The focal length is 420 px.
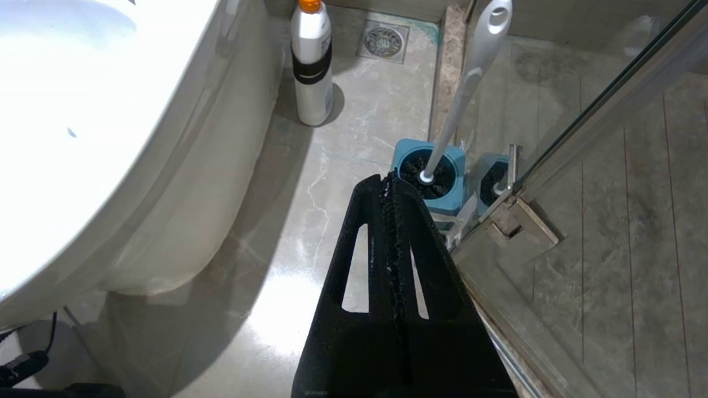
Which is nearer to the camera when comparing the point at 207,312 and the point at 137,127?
the point at 137,127

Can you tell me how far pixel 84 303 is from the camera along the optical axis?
26.06 inches

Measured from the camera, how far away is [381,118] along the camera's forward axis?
829 mm

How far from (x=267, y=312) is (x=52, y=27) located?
46.9 centimetres

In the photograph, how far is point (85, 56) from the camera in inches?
19.74

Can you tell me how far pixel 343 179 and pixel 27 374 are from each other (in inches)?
20.63

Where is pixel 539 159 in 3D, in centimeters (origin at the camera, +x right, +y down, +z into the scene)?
(16.4, -3.5, 38.0)

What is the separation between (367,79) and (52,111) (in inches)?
22.00

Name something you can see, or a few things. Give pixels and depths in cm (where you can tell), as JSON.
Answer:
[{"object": "brush", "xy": [468, 87]}, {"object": "toilet bowl", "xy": [56, 105], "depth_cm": 49.4}, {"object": "bottle", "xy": [310, 54], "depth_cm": 64.8}]

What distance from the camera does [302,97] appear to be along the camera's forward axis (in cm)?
74.4

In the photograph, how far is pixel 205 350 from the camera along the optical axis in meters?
0.633

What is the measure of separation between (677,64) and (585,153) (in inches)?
3.56

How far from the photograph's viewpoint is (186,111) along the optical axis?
0.387m

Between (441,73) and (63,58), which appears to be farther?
(441,73)

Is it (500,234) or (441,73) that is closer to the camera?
(500,234)

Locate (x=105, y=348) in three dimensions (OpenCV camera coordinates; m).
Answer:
(-0.381, 0.229, 0.631)

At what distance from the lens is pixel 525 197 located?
392 mm

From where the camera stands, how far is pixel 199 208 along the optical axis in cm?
60.4
